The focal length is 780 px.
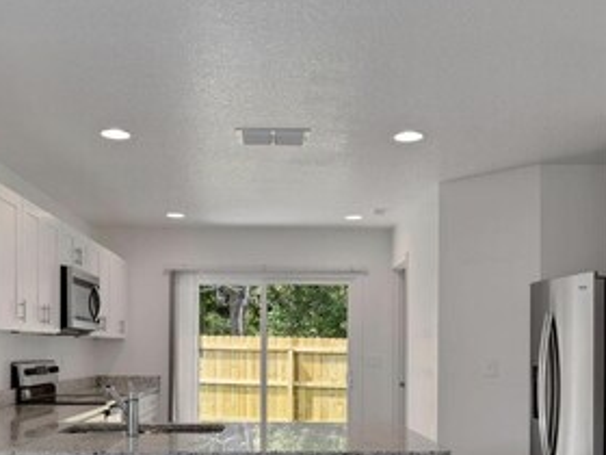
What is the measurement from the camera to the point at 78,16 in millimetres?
2687

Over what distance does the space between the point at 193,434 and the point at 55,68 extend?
1.57 meters

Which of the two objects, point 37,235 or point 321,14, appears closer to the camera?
point 321,14

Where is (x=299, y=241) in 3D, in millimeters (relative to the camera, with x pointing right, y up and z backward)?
(-24, -144, -7173)

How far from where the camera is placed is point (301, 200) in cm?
576

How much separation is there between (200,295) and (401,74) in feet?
14.7

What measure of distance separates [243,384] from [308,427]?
3908mm

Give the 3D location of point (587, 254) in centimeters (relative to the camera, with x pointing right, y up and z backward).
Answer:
(175, -17, -476)

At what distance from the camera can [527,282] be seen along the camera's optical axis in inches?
189

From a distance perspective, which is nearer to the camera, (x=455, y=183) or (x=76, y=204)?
(x=455, y=183)

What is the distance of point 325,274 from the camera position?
7.17 metres

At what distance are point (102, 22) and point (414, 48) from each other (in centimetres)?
108

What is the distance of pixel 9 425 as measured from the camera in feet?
11.7

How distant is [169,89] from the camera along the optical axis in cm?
340

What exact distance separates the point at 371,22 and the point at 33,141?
2.30 metres

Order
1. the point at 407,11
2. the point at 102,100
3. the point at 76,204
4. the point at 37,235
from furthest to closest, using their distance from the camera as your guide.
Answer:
the point at 76,204 → the point at 37,235 → the point at 102,100 → the point at 407,11

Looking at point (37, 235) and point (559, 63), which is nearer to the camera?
point (559, 63)

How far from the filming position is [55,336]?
5709 mm

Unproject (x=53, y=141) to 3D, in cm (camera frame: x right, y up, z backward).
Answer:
(-131, 44, -428)

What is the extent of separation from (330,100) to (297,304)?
12.9 ft

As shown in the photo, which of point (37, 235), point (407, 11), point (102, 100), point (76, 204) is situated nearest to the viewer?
point (407, 11)

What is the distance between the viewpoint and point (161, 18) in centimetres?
270

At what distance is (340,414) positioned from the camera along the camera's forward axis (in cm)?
706
